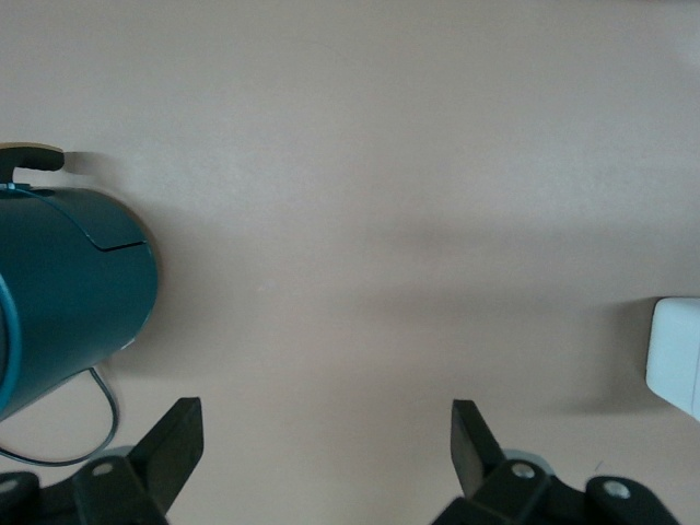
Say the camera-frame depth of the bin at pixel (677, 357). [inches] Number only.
21.7
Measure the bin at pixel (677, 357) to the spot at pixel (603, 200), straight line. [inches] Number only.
8.9
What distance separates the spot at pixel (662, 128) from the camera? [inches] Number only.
22.4
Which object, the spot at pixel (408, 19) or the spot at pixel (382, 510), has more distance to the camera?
spot at pixel (382, 510)
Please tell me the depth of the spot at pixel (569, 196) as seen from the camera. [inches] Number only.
22.8
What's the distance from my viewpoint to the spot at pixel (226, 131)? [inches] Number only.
21.8
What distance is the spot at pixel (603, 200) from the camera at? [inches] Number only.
22.9
